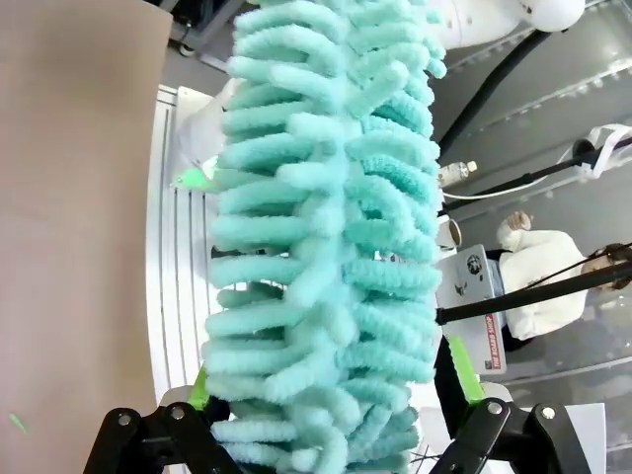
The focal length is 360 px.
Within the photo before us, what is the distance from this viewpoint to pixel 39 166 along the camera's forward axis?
34.5 centimetres

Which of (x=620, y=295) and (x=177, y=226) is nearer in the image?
(x=177, y=226)

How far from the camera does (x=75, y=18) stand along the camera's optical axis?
41.1cm

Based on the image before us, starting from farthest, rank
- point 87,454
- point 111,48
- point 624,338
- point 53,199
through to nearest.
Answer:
point 624,338, point 111,48, point 53,199, point 87,454

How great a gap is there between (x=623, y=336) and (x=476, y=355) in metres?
1.953

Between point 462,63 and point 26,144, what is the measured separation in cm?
289.0

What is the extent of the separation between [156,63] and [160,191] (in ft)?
0.801

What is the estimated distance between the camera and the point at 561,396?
6.551 feet

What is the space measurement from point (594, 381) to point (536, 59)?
7.927 feet

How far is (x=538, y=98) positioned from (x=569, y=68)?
38.9cm

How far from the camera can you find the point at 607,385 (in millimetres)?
1791

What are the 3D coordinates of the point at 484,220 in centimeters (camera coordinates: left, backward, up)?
(-120.5, -247.3, 26.1)

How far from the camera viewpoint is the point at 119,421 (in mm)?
82

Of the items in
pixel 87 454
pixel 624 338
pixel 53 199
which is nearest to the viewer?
pixel 87 454

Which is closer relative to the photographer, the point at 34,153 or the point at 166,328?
the point at 34,153

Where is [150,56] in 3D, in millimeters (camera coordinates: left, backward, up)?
(320, -536, 368)

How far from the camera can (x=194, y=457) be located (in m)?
0.076

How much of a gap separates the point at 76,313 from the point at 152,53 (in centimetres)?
49.0

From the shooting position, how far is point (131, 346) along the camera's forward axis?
387 millimetres

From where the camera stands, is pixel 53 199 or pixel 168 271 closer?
pixel 53 199

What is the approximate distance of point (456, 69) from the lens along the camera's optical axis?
244.8 centimetres

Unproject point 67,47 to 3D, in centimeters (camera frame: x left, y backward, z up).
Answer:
(41.3, -39.7, 33.6)

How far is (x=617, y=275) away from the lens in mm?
308
